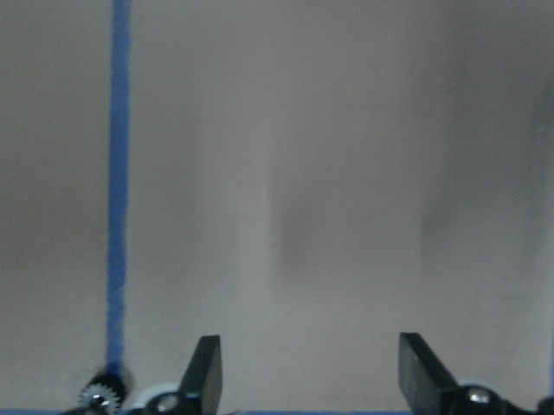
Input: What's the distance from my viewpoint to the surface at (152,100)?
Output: about 20.6 centimeters
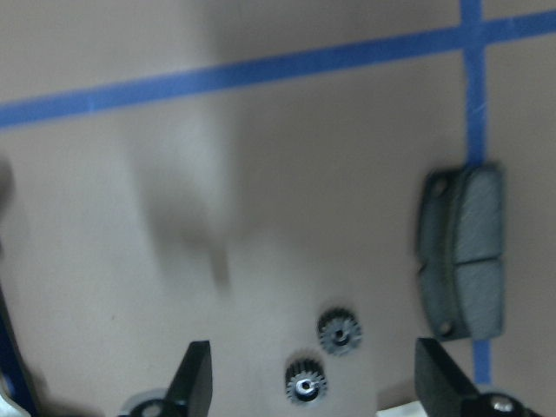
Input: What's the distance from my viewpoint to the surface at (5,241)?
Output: about 18.8 centimeters
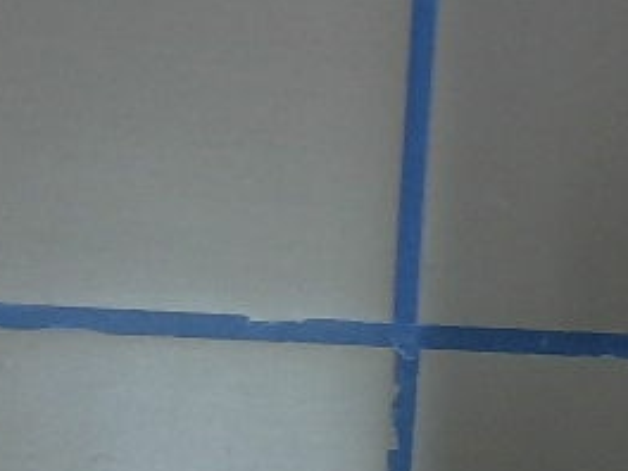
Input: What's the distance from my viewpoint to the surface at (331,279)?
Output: about 44.4 centimeters
